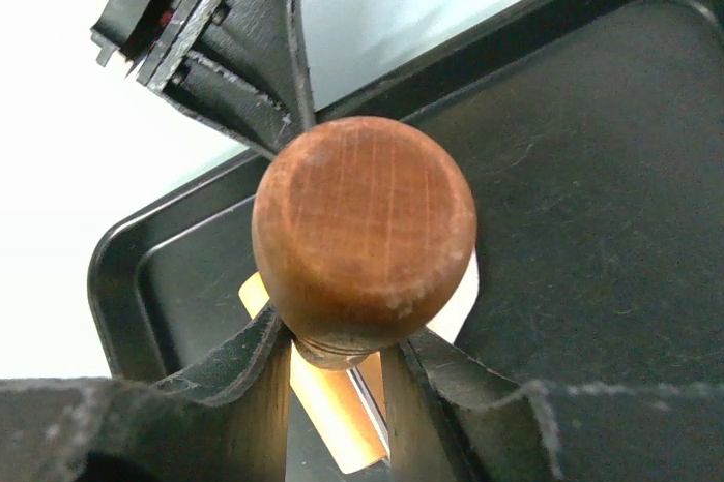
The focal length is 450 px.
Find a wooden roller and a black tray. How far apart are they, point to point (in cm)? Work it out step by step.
Wooden roller: pixel (365, 216), depth ≈ 6.7 cm
Black tray: pixel (594, 106), depth ≈ 19.4 cm
Offset across the image ≈ 12.3 cm
Depth offset = 19.4 − 6.7 = 12.7 cm
Total distance = √(offset across the image² + depth offset²) = √(12.3² + 12.7²) = 17.7 cm
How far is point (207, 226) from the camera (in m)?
0.255
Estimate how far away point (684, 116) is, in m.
0.184
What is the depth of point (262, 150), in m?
0.208
